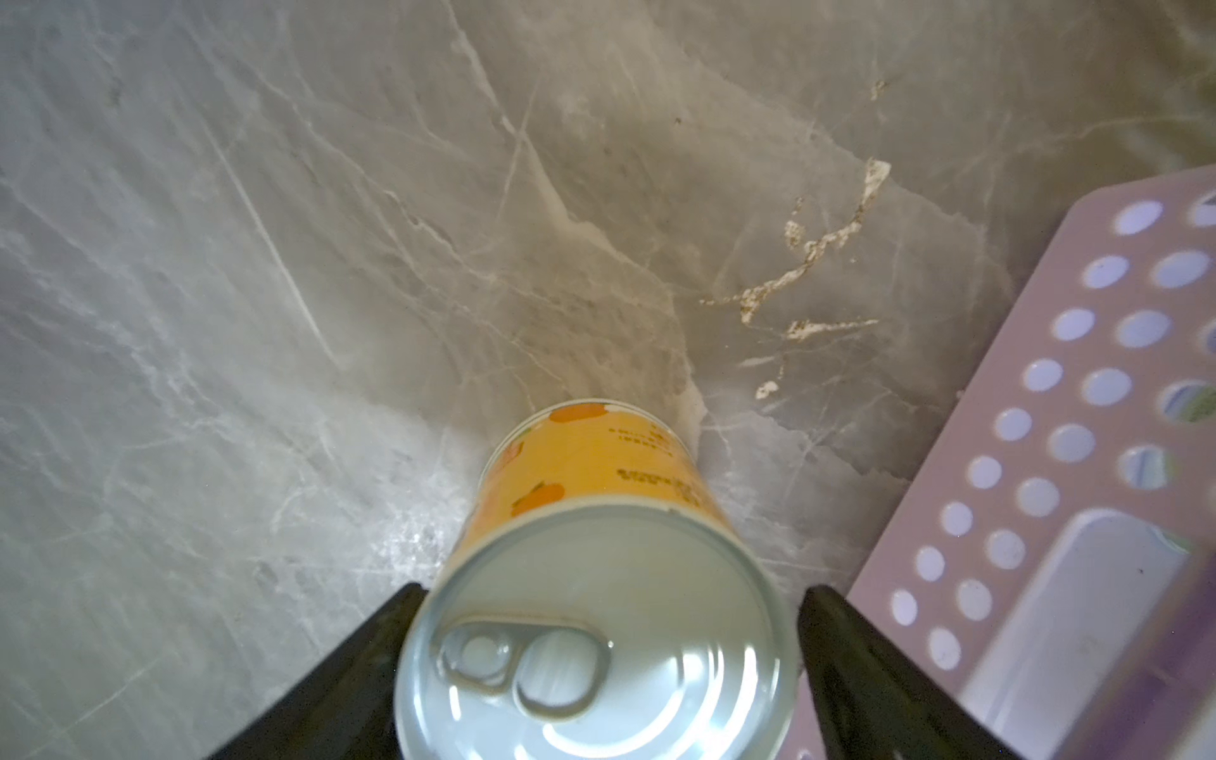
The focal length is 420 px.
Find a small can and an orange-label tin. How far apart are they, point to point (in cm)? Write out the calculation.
Small can: pixel (601, 637), depth ≈ 8.0 cm
Orange-label tin: pixel (572, 470), depth ≈ 8.5 cm
Difference across the image ≈ 2.9 cm
Depth difference = 8.5 - 8.0 = 0.5 cm
Total distance = sqrt(difference across the image^2 + depth difference^2) = sqrt(2.9^2 + 0.5^2) = 2.9 cm
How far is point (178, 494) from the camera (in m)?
0.126
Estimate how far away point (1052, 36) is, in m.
0.126
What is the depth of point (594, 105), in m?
0.118
